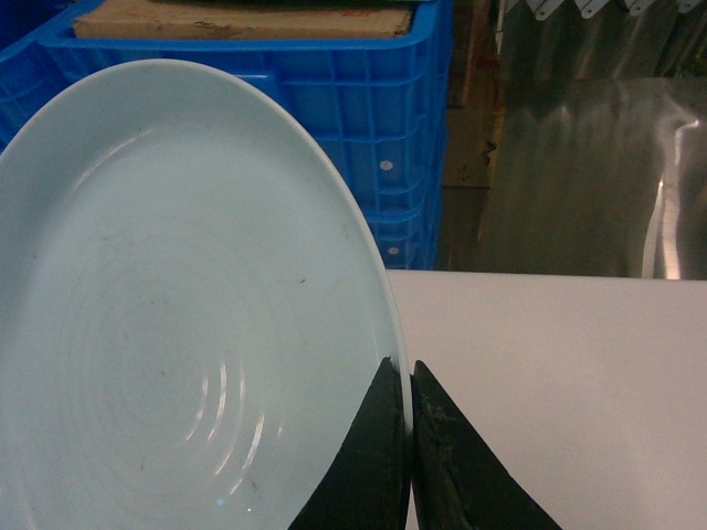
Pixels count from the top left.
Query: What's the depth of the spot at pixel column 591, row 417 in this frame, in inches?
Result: Roughly 12.9 inches.
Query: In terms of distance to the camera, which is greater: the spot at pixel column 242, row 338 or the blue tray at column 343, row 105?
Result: The blue tray at column 343, row 105.
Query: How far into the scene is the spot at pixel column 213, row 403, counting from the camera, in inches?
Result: Roughly 4.9 inches.
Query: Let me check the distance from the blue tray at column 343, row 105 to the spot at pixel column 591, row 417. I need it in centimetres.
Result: Roughly 30.4 centimetres.
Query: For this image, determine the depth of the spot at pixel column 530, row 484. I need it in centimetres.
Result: Roughly 30.5 centimetres.
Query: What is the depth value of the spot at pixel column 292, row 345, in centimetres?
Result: Roughly 11.7 centimetres.
